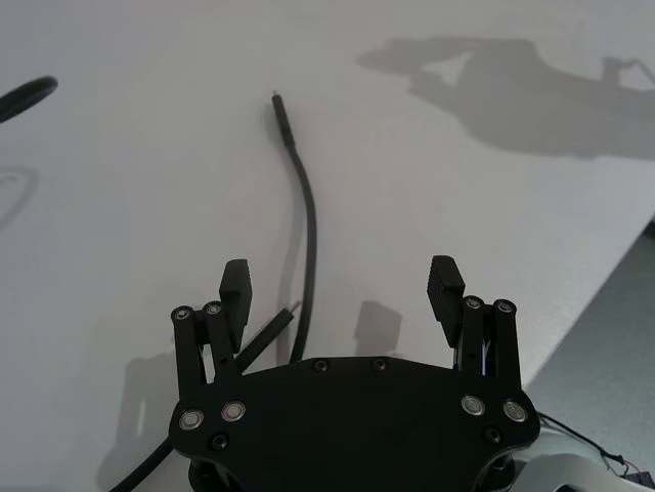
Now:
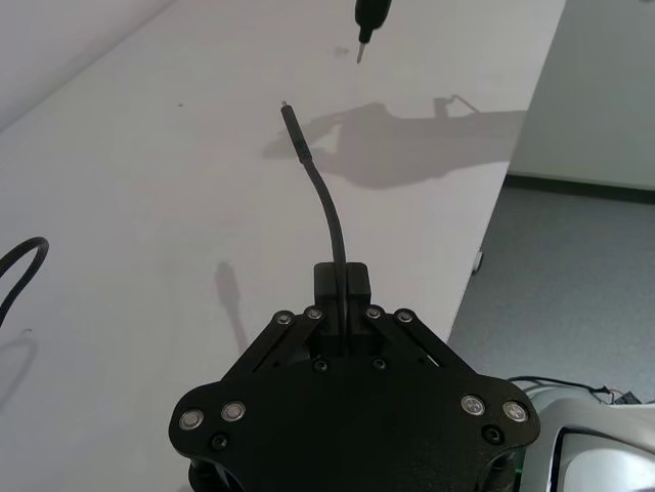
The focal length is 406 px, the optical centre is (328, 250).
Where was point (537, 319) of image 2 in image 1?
[571, 359]
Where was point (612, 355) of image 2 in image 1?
[640, 425]
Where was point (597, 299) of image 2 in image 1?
[645, 362]
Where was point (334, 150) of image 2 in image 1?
[454, 83]
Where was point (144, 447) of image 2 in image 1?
[101, 374]
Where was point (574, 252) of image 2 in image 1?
[639, 304]
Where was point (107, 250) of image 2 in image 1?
[139, 117]
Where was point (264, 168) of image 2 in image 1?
[358, 78]
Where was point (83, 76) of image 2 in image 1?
out of view
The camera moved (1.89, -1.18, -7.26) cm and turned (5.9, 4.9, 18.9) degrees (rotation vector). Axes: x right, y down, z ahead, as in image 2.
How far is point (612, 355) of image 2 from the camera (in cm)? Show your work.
Match in image 1: (640, 425)
Lens distortion: small
Without the rotation = (640, 425) rotated by (-5.9, -4.9, -18.9) degrees = (642, 359)
Parallax in x = 642 - 612 = 30 px
Pixels from centre = 642 - 328 = 314 px
Depth = (focal length * move right - pixels from centre * move ahead) / parallax = (406 * 1.89 - 314 * (-7.26)) / 30 = (767.34 - (-2279.64)) / 30 = 3046.98 / 30 = 101.6 cm
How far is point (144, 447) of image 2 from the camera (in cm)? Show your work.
Match in image 1: (101, 374)
Lens distortion: small
Without the rotation = (101, 374) rotated by (-5.9, -4.9, -18.9) degrees = (107, 509)
Parallax in y = 509 - 447 = 62 px
Pixels from centre = 509 - 250 = 259 px
Depth = (focal length * move down - pixels from centre * move ahead) / parallax = (406 * (-1.18) - 259 * (-7.26)) / 62 = (-479.08 - (-1880.34)) / 62 = 1401.26 / 62 = 22.6 cm
